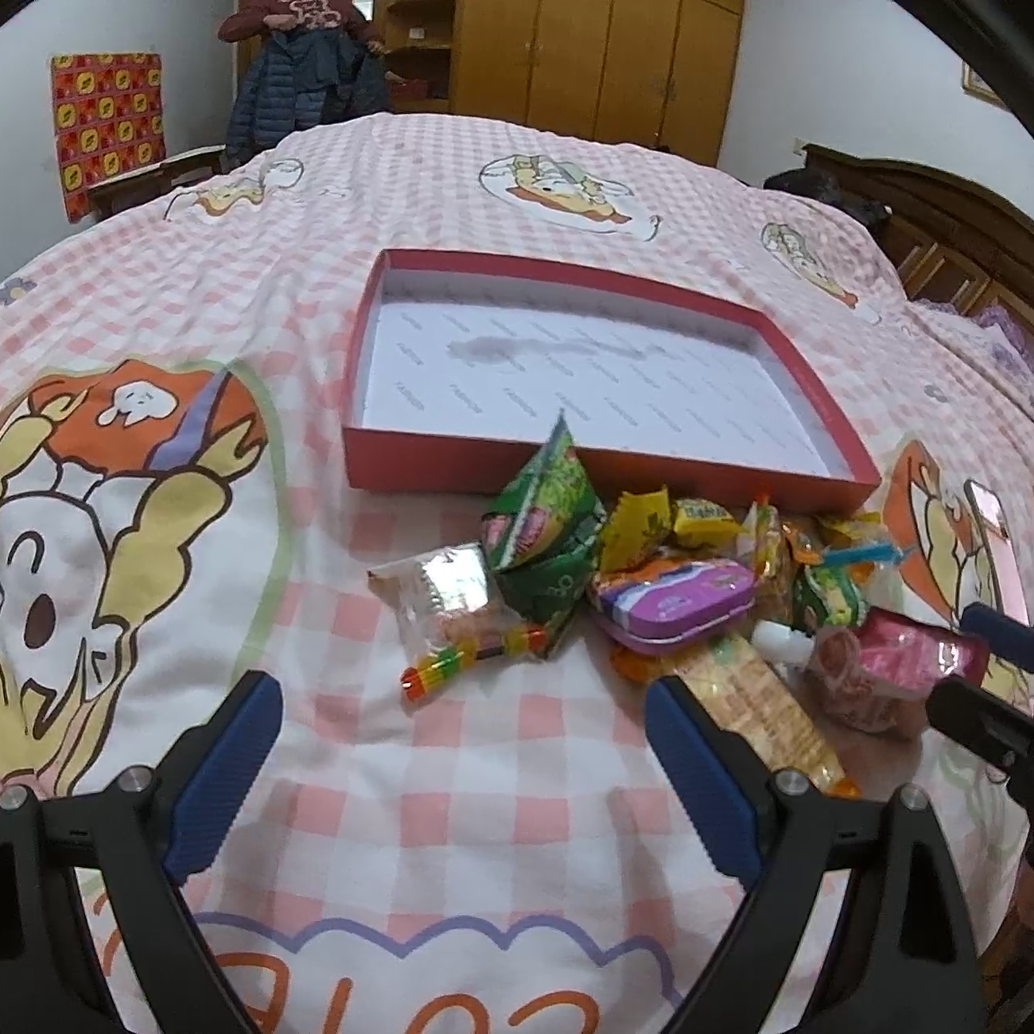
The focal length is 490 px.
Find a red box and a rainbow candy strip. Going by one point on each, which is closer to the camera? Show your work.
Red box: at (654, 364), depth: about 26.6 cm
Rainbow candy strip: at (420, 680), depth: about 15.2 cm
Comparison: 15.2 < 26.6
Answer: rainbow candy strip
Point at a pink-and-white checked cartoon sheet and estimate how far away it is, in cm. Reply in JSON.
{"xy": [102, 507], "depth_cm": 16.5}
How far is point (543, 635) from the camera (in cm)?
16.3
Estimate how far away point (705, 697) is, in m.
0.139
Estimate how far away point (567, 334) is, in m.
0.272
